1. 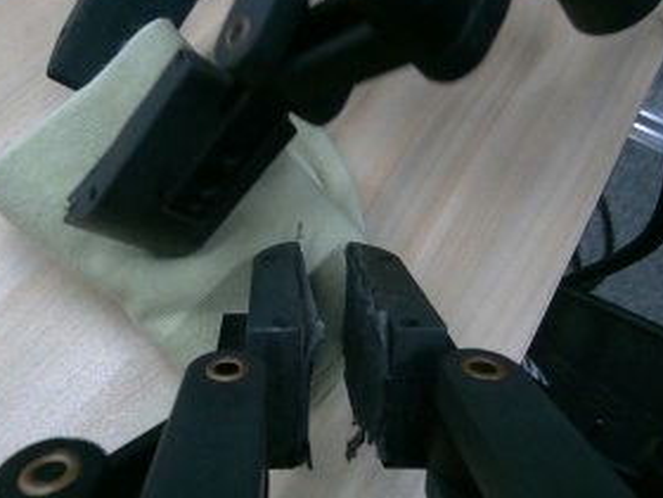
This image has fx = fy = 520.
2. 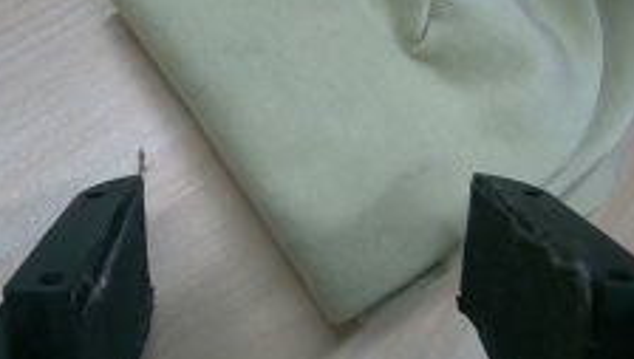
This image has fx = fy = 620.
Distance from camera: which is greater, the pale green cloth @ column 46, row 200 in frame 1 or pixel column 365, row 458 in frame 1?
From the camera's viewpoint, the farther of the pale green cloth @ column 46, row 200 in frame 1 and pixel column 365, row 458 in frame 1 is pixel column 365, row 458 in frame 1.
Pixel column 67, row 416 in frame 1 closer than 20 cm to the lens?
yes
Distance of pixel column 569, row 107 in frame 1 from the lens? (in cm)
The depth of pixel column 569, row 107 in frame 1 is 16.9 cm.
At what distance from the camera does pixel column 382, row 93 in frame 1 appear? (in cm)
The scene depth at pixel column 382, row 93 in frame 1 is 16.1 cm.
